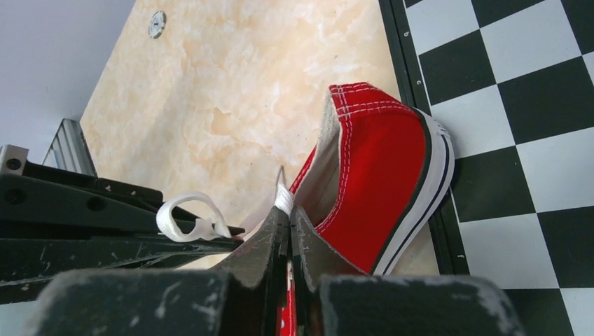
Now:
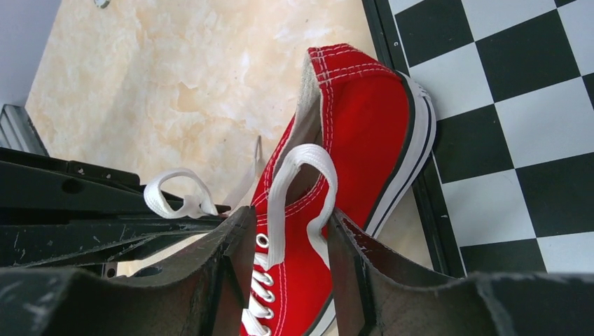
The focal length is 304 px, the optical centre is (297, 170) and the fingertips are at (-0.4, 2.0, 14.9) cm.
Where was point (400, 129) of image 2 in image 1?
[415, 166]
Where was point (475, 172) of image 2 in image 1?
[495, 213]
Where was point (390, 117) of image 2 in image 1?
[405, 153]
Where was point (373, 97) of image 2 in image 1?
[388, 133]
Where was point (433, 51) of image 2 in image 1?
[455, 91]
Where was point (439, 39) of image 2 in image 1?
[461, 80]
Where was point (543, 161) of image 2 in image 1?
[568, 207]
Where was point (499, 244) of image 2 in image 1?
[518, 291]
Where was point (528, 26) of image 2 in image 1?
[552, 71]
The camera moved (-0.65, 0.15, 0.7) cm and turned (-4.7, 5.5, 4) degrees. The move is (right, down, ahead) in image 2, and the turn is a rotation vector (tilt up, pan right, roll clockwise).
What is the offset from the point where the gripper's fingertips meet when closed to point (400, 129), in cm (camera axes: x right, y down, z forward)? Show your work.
Match in image 1: (415, 166)
Lens distortion: small
Corrected for the turn = (415, 166) rotated by (4.7, -5.5, -4) degrees = (382, 134)
Shift in x = 382 - 400 = -18 px
Pixels from centre = 382 - 297 = 85 px
Depth = (focal length * move right - pixels from centre * move ahead) / shift = (304 * (-0.65) - 85 * 0.7) / (-18) = (-197.6 - 59.5) / (-18) = -257.1 / (-18) = 14.3 cm
Right of the camera = (x - centre x) * depth / focal length = (400 - 297) * 14.3 / 304 = 4.8 cm
Down from the camera = (y - centre y) * depth / focal length = (129 - 170) * 14.3 / 304 = -1.9 cm
Offset = (right, down, depth) - fingertips = (4.8, -1.9, 14.3) - (-0.4, 2.0, 14.9) = (5.2, -3.9, -0.6) cm
If I closed now, would that point be between the fingertips? no
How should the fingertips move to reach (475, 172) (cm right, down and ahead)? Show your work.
Match in image 1: (495, 213)
Lens distortion: small
Corrected for the turn = (495, 213) rotated by (4.7, -5.5, -4) degrees = (456, 174)
Shift in x = 456 - 475 = -19 px
Pixels from centre = 456 - 297 = 159 px
Depth = (focal length * move right - pixels from centre * move ahead) / shift = (304 * (-0.65) - 159 * 0.7) / (-19) = (-197.6 - 111.3) / (-19) = -308.9 / (-19) = 16.3 cm
Right of the camera: about 9.7 cm
Down from the camera: about 0.1 cm
Offset = (right, down, depth) - fingertips = (9.7, 0.1, 16.3) - (-0.4, 2.0, 14.9) = (10.1, -1.9, 1.4) cm
If I closed now, would that point be between the fingertips? no
